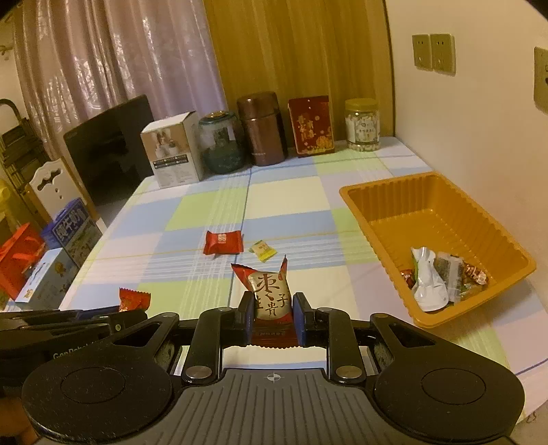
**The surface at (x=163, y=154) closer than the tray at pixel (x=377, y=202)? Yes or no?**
No

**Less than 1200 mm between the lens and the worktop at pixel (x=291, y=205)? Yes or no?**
Yes

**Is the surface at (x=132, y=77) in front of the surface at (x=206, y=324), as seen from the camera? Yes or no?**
No

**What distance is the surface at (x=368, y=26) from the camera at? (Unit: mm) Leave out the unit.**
501

